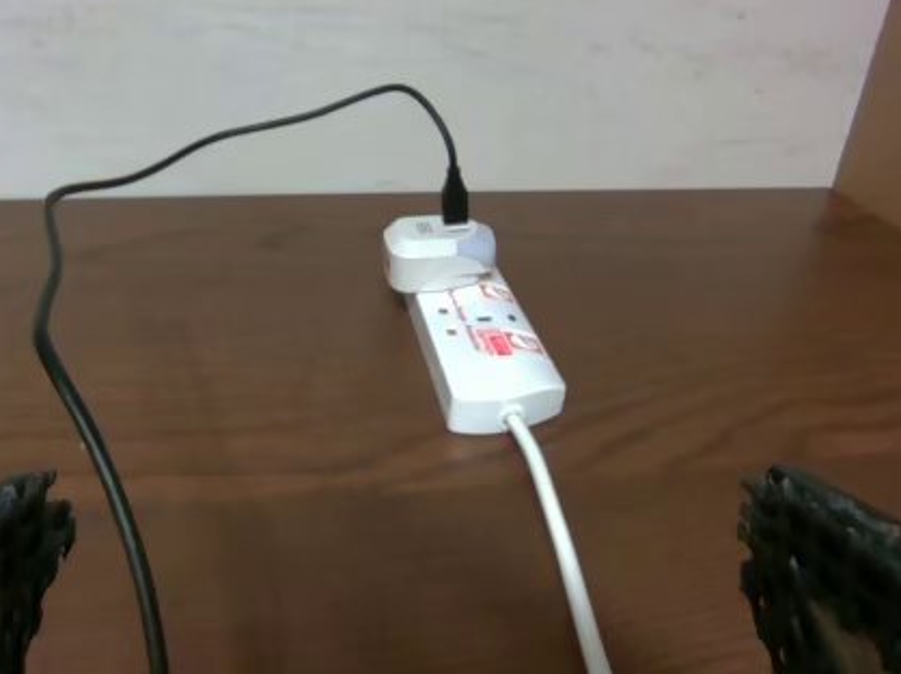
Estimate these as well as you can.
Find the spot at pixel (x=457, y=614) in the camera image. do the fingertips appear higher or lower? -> higher
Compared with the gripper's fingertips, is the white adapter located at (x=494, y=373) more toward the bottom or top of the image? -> top
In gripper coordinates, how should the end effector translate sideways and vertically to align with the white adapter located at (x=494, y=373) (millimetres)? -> 54 millimetres to the right and 118 millimetres down
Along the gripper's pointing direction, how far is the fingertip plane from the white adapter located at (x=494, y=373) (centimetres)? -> 23.2 centimetres
